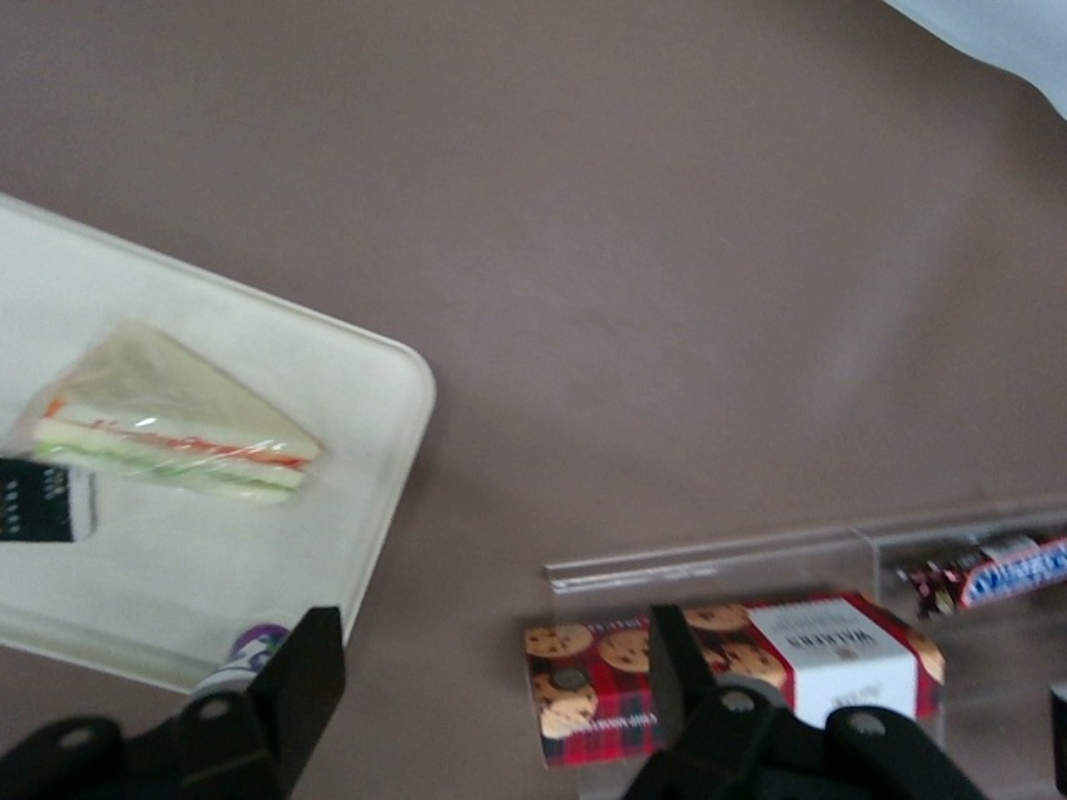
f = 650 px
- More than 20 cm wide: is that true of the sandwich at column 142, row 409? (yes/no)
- no
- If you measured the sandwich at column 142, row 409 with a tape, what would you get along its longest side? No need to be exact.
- 16 cm
